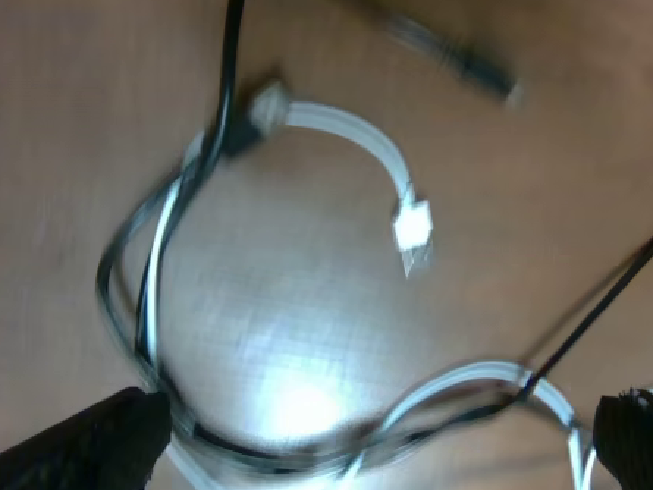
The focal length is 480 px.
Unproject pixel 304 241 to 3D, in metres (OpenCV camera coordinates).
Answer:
(-0.009, -0.002, 0.204)

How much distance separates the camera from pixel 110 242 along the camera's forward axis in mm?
201

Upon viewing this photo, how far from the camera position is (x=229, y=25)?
181 mm

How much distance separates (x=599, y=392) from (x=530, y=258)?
89 millimetres

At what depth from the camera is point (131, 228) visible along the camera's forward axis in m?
0.200

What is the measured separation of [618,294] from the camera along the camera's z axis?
21.7 cm

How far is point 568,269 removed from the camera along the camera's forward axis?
213mm

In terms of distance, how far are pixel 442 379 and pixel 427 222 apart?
79 millimetres

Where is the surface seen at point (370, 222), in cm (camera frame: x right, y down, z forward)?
(1.9, -1.0, 20.3)

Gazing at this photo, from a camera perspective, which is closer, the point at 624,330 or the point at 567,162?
the point at 567,162

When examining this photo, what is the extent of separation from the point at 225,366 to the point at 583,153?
0.185 meters

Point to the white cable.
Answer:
(352, 123)

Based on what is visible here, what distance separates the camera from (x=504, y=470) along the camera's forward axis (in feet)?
0.794

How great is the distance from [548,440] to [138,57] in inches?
10.20

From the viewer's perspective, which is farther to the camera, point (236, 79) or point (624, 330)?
point (624, 330)

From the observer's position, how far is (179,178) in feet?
0.640

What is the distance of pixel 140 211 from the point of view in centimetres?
19.8

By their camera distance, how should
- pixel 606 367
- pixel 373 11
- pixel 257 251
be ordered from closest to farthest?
pixel 373 11, pixel 257 251, pixel 606 367
